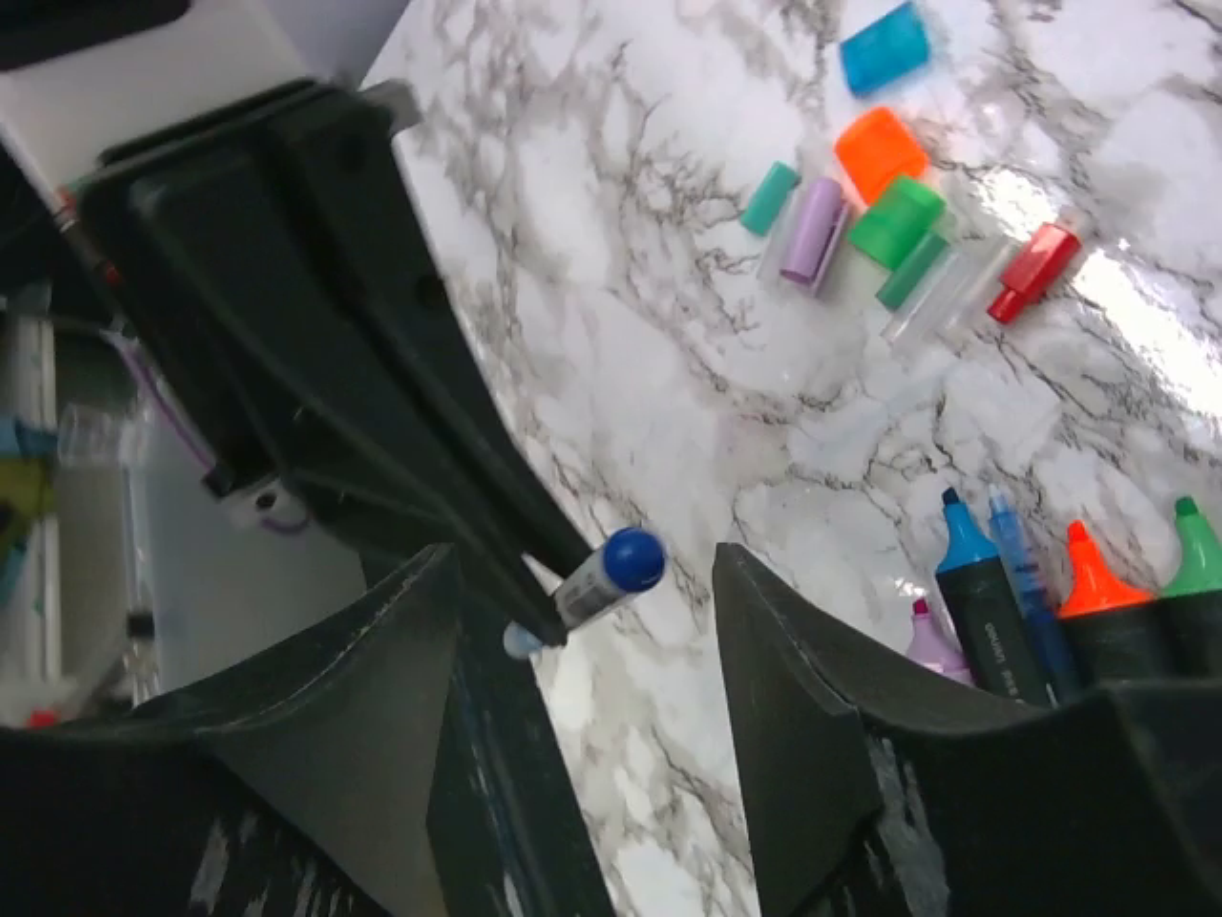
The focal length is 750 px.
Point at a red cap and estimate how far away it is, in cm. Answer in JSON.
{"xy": [1051, 249], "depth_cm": 24.3}
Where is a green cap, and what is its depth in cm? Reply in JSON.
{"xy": [888, 230], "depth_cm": 28.0}
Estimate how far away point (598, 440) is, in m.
0.386
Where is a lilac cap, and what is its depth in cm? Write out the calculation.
Position in the image: (821, 211)
Edges: (794, 281), (835, 183)
Size in pixels = sqrt((835 - 794)^2 + (281 - 183)^2) = 106 px
Physical size ≈ 4.1 cm
Distance from the camera = focal length * physical size / size in pixels = 750 * 4.1 / 106 = 29.0 cm
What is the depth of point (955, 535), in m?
0.251
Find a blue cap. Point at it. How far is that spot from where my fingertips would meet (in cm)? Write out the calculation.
Where the fingertips would meet: at (585, 561), depth ≈ 14.9 cm
Blue cap: at (634, 558), depth ≈ 13.1 cm
Forward = object depth - fingertip depth = 13.1 - 14.9 = -1.8 cm
Right of the fingertips ≈ 0.9 cm
Down from the fingertips ≈ -0.3 cm
Straight-line distance = sqrt(forward^2 + right^2 + down^2) = sqrt((-1.8)^2 + 0.9^2 + (-0.3)^2) = 2.0 cm
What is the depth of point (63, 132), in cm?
14.3
